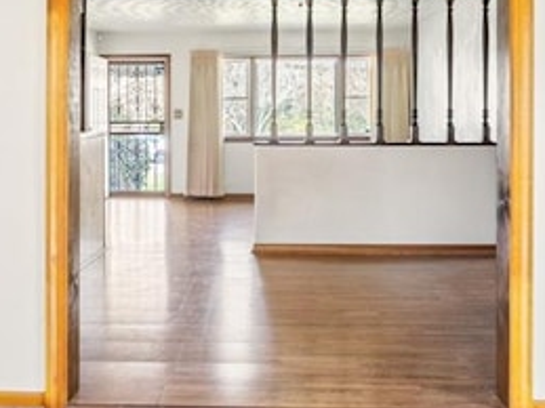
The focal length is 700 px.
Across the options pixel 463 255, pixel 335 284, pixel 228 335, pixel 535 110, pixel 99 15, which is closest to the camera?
pixel 535 110

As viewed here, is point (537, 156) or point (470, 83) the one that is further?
point (470, 83)

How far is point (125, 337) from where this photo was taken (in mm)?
3814

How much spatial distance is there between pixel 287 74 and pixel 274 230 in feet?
13.5

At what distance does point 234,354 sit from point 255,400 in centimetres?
57

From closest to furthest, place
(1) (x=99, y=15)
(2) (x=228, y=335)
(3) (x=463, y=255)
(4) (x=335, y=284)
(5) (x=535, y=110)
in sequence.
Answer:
(5) (x=535, y=110)
(2) (x=228, y=335)
(4) (x=335, y=284)
(3) (x=463, y=255)
(1) (x=99, y=15)

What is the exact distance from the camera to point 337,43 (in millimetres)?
9437

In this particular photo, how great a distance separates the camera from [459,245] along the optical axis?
6.15 meters

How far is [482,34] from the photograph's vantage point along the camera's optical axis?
6290 mm

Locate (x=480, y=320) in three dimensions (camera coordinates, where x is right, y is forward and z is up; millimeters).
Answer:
(1192, 4222, -654)

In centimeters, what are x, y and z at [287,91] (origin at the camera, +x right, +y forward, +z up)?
(20, 986, 162)

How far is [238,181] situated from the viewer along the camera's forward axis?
987cm

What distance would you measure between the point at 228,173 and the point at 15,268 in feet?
23.1

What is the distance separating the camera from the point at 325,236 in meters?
6.17

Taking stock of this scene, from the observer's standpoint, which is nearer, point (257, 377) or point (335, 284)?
point (257, 377)

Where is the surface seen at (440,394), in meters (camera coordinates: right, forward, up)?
(0.70, 3.12, -0.79)

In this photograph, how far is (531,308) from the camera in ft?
9.41

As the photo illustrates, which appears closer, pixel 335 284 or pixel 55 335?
pixel 55 335

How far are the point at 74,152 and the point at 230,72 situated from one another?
7064 mm

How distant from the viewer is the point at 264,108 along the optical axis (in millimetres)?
9860

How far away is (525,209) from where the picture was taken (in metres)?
2.81

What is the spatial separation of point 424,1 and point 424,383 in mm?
5492

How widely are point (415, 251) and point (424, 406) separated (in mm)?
3238
